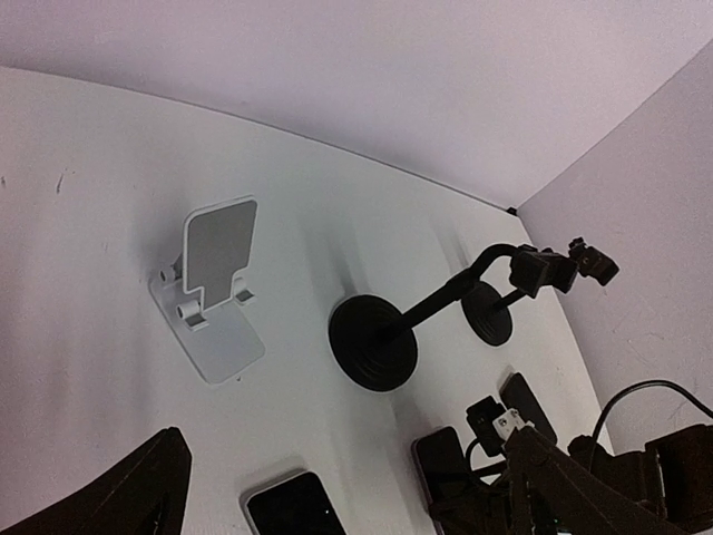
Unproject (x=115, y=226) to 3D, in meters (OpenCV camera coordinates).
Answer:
(-0.221, -0.033, 0.317)

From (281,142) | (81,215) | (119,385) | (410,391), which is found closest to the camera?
(119,385)

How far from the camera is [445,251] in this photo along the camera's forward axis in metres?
0.614

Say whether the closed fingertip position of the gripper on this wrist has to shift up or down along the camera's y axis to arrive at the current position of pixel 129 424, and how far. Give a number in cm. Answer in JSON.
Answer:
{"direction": "down", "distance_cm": 7.0}

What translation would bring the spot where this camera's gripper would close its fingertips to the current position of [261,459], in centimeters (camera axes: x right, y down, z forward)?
(-7.0, 11.2, 18.8)

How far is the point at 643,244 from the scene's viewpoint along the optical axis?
0.671 meters

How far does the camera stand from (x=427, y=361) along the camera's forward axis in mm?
452

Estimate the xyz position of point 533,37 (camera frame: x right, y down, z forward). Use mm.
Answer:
(309, -370, 500)

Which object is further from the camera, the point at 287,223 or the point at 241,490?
the point at 287,223

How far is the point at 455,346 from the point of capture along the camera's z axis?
19.60 inches

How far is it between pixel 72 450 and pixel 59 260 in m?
0.162

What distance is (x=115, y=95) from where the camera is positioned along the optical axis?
39.8cm

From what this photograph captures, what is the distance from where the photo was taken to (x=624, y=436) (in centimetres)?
63.3

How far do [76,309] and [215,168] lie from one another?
0.783 feet

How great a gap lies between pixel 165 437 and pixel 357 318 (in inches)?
13.13

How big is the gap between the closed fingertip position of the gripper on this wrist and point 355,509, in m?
0.268

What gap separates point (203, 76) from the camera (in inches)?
18.00

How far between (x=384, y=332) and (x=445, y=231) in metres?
0.307

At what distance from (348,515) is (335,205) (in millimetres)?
381

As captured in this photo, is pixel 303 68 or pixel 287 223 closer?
pixel 287 223

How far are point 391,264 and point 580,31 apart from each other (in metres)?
0.536

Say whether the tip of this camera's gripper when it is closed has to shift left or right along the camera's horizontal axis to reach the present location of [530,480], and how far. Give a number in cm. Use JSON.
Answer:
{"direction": "right", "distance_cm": 4.7}

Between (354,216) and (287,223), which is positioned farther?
(354,216)

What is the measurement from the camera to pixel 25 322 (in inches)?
8.83

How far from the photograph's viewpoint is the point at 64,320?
247 mm

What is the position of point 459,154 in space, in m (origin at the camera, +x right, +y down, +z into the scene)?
(0.229, -0.216, 0.724)

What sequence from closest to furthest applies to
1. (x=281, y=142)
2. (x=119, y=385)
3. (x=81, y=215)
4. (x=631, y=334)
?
(x=119, y=385) < (x=81, y=215) < (x=281, y=142) < (x=631, y=334)
